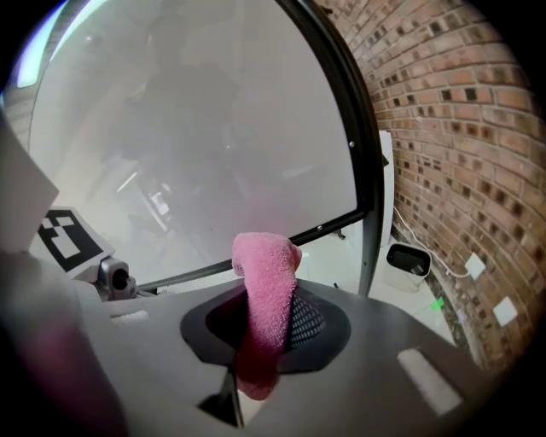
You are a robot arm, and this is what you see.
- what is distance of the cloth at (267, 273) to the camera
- Around 8.4 cm
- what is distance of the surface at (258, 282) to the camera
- Around 8.2 cm
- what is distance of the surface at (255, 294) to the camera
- Around 7.9 cm
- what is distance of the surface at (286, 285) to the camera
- Around 8.1 cm
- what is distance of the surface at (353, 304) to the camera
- Around 6.1 cm
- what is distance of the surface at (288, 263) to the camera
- Around 9.2 cm
